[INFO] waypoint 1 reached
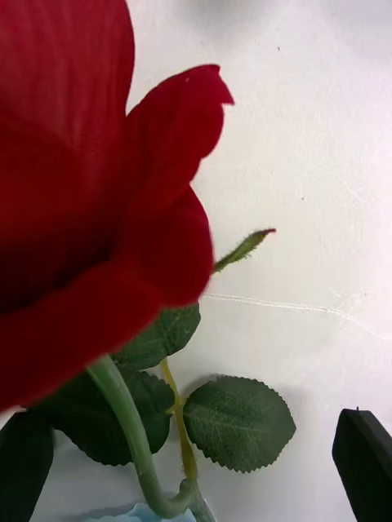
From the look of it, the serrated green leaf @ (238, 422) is 117 mm from the camera.
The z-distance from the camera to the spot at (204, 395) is 114 mm.
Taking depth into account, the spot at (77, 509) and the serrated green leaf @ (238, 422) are 67 mm apart.
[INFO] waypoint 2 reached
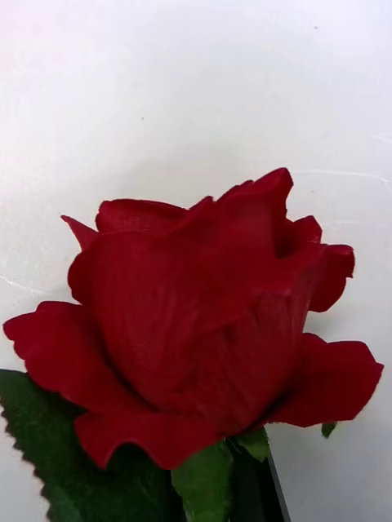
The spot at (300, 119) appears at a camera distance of 142 mm.
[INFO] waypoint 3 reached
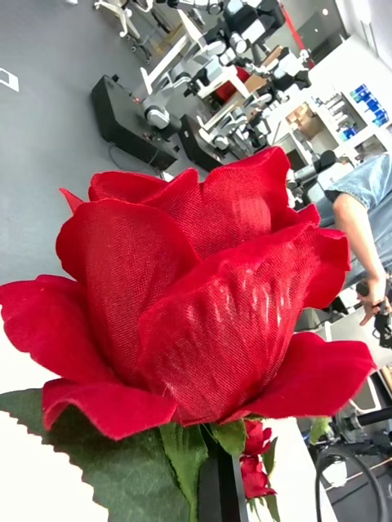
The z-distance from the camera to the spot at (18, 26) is 2303 mm.
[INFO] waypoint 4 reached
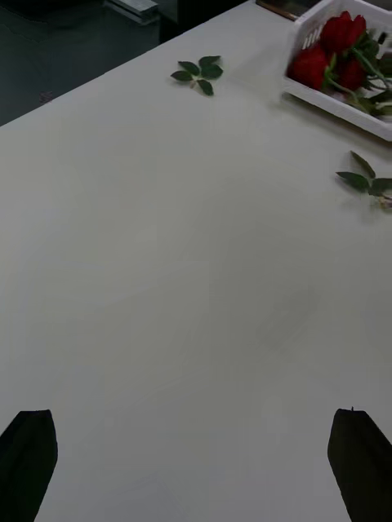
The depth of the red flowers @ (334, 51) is 604 mm.
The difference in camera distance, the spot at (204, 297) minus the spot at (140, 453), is 92 mm.
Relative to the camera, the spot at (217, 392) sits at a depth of 337 mm.
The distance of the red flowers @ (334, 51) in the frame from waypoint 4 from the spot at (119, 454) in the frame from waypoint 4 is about 741 mm.
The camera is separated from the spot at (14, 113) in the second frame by 135 mm.
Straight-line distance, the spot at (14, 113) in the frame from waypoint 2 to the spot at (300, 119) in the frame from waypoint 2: 124 mm.
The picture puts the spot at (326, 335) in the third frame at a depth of 1742 mm.
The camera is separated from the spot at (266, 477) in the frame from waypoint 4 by 302 mm.
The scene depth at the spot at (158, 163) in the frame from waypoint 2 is 134 mm.
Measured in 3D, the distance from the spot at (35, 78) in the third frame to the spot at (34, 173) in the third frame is 893 mm.
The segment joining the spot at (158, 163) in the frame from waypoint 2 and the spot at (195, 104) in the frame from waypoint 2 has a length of 33 mm.
